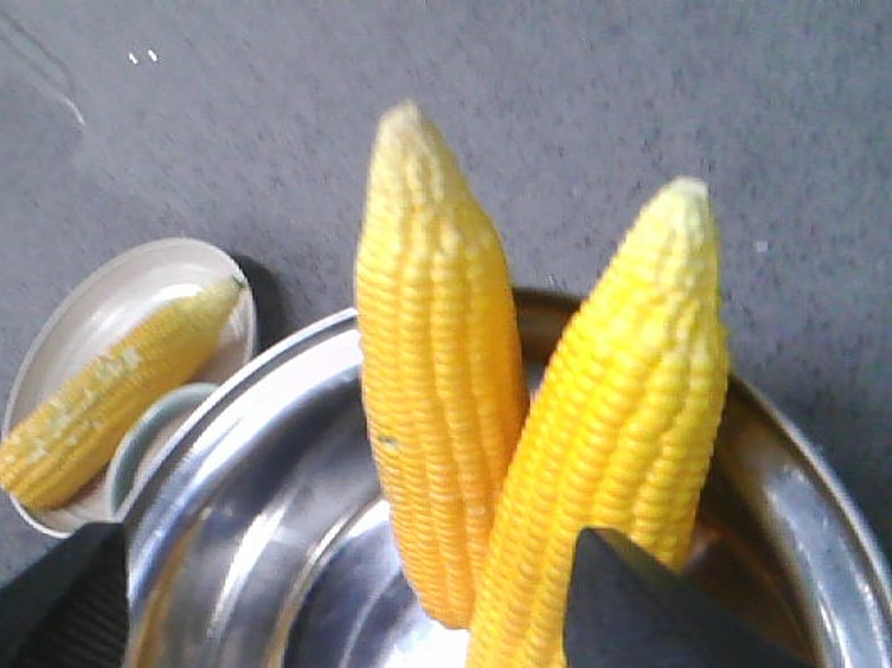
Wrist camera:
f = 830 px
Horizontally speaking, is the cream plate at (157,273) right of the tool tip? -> no
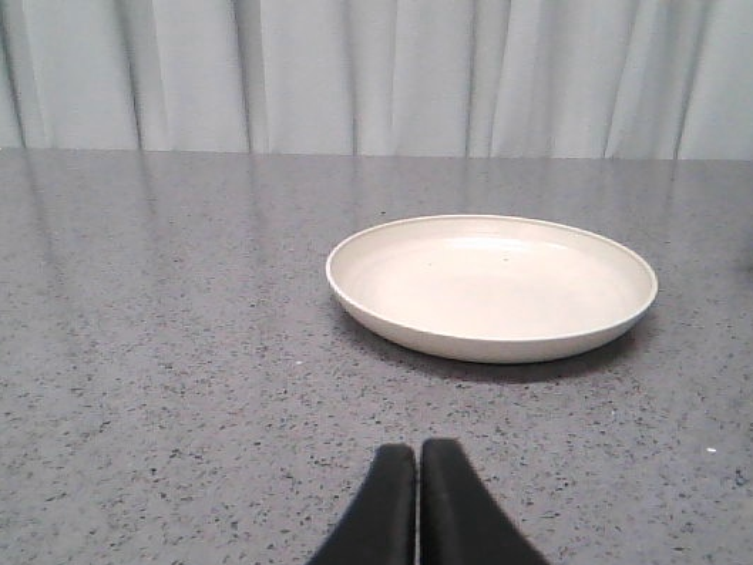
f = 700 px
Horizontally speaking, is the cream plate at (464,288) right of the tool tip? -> yes
